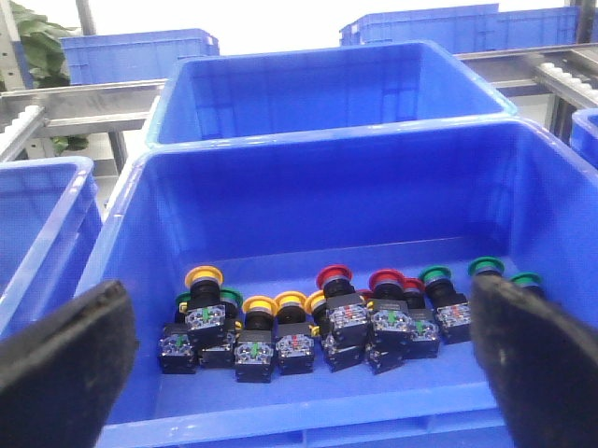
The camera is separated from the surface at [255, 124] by 813 mm.
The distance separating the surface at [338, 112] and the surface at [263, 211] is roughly 346 mm.
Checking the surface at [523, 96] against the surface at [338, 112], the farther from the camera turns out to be the surface at [523, 96].
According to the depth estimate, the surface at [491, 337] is 90 mm from the camera.
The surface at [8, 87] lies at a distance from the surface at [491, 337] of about 1451 mm.
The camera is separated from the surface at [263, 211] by 531 mm.
